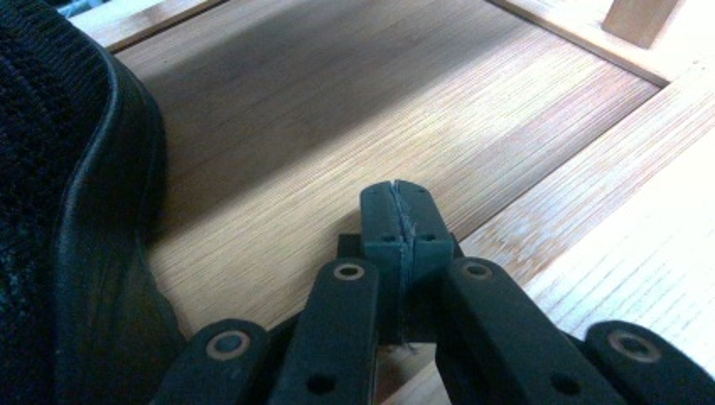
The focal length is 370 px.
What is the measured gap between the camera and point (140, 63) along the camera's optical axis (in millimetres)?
181

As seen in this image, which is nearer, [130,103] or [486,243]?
[486,243]

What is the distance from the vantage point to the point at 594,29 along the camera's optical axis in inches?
5.71

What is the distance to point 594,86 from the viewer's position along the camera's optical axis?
135 mm

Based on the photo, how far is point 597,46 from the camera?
14.1 cm

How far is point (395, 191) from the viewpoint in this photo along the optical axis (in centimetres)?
9.0

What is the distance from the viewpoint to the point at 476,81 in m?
0.145

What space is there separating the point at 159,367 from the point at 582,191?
121 millimetres

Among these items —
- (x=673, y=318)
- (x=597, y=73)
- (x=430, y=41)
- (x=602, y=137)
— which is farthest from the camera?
(x=430, y=41)

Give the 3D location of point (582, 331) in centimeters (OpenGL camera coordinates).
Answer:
(6.0, -3.4, -9.6)

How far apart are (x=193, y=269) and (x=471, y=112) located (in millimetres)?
112

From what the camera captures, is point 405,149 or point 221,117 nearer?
point 405,149

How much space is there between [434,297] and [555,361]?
30 millimetres

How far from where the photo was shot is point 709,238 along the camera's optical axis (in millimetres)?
105

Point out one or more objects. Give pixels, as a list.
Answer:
- black shoe (75, 210)

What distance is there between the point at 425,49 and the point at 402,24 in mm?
23

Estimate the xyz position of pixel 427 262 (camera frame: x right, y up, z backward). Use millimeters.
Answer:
(14, -12, -74)

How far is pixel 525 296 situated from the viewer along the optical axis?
0.062 metres
